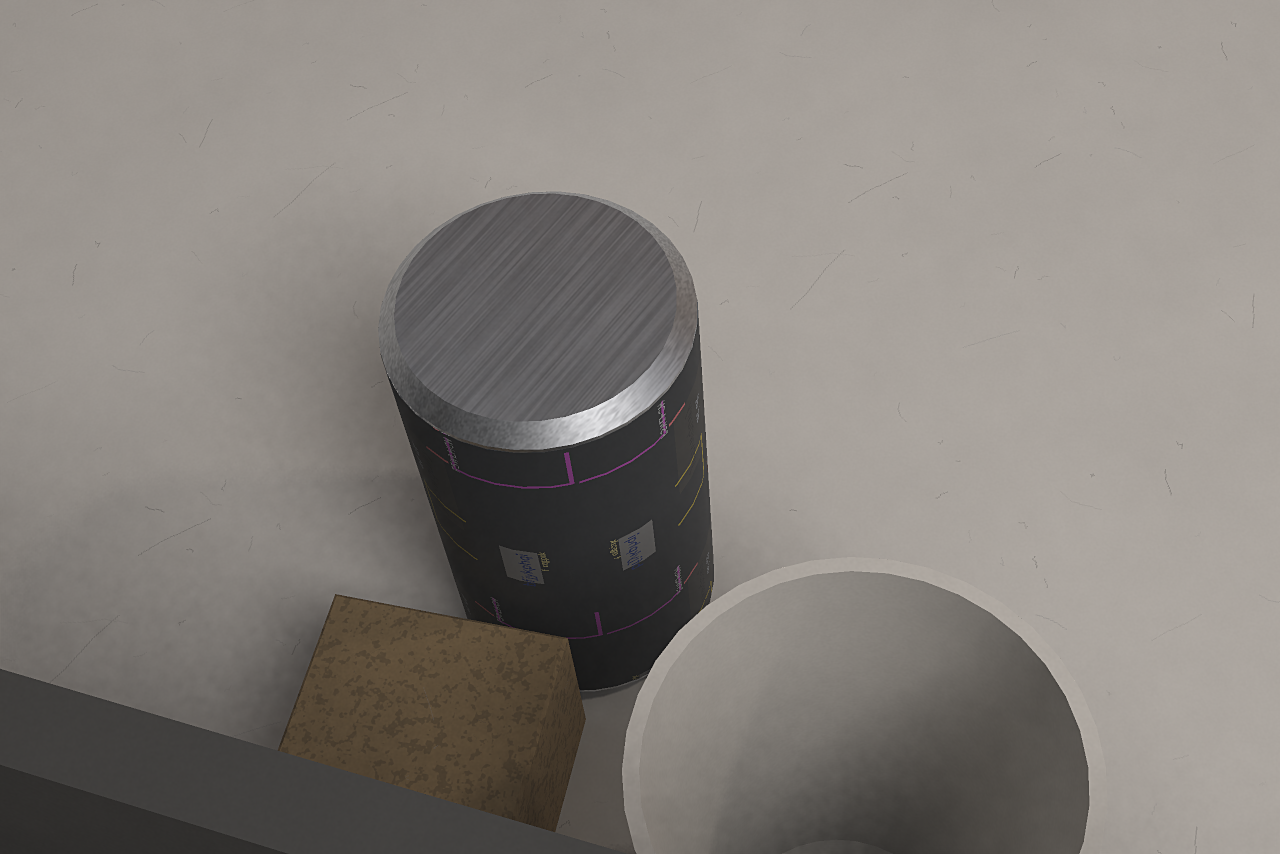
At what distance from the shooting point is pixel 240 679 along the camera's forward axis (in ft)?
1.47

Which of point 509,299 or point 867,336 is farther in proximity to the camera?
point 867,336

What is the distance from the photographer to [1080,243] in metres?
0.51

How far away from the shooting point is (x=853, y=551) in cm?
45.6

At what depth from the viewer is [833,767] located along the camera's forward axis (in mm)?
383

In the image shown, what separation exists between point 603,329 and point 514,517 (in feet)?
0.15

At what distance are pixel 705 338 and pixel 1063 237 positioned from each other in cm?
11.0

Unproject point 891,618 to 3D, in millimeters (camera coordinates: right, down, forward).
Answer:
(48, 37, 334)

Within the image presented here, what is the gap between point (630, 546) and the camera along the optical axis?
0.38 m

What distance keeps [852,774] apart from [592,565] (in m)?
0.07

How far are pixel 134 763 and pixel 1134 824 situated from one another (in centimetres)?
28.1

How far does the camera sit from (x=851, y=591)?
329 millimetres

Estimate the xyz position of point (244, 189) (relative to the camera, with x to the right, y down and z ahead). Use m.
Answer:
(-0.123, -0.074, 0.539)

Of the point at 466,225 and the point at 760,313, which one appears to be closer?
the point at 466,225

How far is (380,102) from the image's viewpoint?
0.56m

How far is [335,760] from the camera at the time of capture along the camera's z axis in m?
0.38
